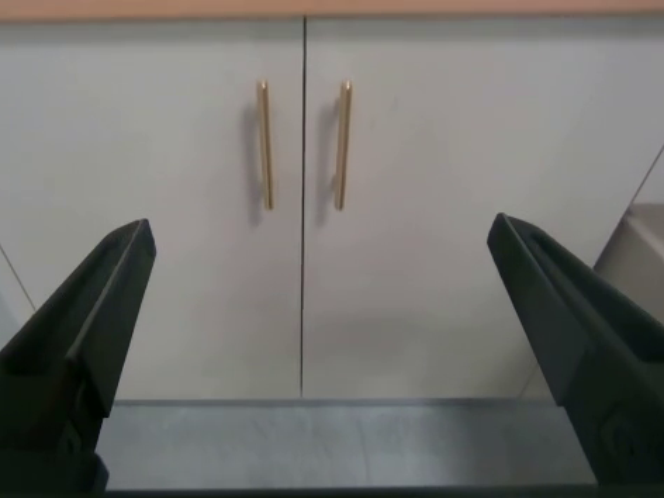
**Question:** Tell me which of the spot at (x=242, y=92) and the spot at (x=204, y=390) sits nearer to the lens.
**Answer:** The spot at (x=242, y=92)

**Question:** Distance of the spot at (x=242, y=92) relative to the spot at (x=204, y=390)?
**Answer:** Around 52.0 centimeters

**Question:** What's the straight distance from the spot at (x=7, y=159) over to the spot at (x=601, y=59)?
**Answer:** Around 59.6 centimeters

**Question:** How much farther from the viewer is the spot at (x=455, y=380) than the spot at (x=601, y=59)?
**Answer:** Around 33.9 centimeters

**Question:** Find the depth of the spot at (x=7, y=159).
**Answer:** Around 46.1 centimeters

